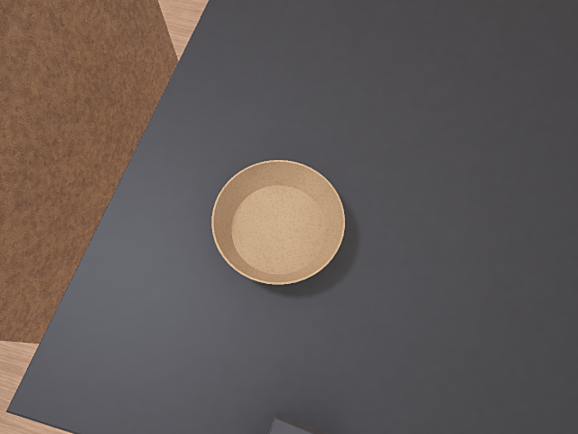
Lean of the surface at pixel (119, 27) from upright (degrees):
0
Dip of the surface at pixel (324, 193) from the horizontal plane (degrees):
63
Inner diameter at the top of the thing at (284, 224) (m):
0.12
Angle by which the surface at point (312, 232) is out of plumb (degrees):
90
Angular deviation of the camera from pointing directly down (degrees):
22
